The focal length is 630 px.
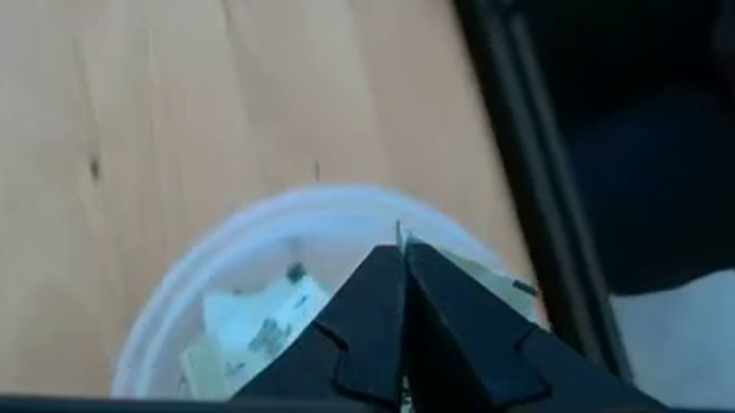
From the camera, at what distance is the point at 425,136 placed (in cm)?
23.5

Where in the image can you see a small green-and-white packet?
(404, 239)

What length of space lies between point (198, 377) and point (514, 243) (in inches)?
4.99

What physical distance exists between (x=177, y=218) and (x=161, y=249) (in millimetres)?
11

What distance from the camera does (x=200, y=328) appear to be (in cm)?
18.1

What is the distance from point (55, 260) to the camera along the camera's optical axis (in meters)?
0.171

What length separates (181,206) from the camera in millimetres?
189

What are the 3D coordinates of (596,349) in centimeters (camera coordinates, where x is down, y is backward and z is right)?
(5.3, -24.3, 8.4)

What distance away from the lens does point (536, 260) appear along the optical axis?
0.808 feet

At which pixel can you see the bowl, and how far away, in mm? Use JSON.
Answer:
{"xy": [163, 338], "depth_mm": 176}

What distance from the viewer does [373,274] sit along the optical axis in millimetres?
92

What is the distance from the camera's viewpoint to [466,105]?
246 mm

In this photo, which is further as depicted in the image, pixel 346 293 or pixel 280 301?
pixel 280 301

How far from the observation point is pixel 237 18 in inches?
8.29

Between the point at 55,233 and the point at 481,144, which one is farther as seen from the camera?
the point at 481,144

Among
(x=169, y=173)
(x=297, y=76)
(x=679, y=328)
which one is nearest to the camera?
(x=169, y=173)

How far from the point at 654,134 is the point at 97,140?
0.570 m

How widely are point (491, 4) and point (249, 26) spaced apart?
103mm

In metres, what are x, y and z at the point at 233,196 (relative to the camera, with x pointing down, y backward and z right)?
(-0.003, -0.198, -0.043)
